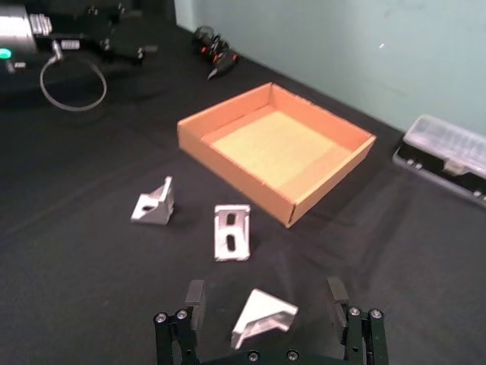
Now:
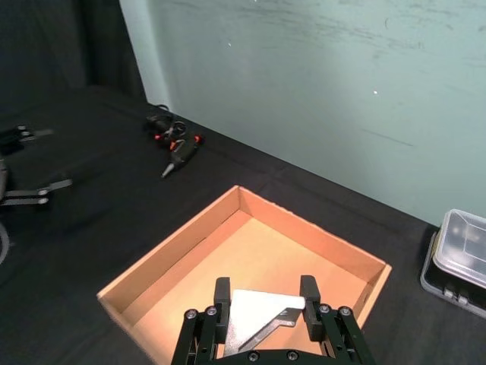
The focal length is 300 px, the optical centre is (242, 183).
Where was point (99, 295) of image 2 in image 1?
[179, 123]
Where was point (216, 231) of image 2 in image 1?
[250, 114]
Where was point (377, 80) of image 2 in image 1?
[384, 34]
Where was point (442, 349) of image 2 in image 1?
[398, 189]
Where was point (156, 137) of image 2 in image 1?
[203, 49]
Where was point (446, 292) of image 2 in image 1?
[408, 161]
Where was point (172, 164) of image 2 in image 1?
[216, 70]
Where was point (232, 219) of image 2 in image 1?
[262, 109]
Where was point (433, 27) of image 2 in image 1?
out of view
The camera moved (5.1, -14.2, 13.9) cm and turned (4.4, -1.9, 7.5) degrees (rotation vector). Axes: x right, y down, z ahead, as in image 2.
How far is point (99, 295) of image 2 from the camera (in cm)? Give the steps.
In image 1: (179, 123)
Lens distortion: small
Without the rotation = (179, 123) rotated by (-4.4, 1.9, -7.5) degrees = (184, 155)
Disparity in y = 155 - 295 = -140 px
Pixels from centre = 155 - 183 = -28 px
Depth = (focal length · move down - pixels from centre · move ahead) / disparity = (300 · (-14.2) - (-28) · 13.9) / (-140) = (-4260 - (-389.2)) / (-140) = -3870.8 / (-140) = 27.6 cm
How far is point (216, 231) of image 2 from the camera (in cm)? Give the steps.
In image 1: (250, 114)
Lens distortion: small
Without the rotation = (250, 114) rotated by (-4.4, 1.9, -7.5) degrees = (252, 137)
Disparity in y = 137 - 231 = -94 px
Pixels from centre = 137 - 183 = -46 px
Depth = (focal length · move down - pixels from centre · move ahead) / disparity = (300 · (-14.2) - (-46) · 13.9) / (-94) = (-4260 - (-639.4)) / (-94) = -3620.6 / (-94) = 38.5 cm
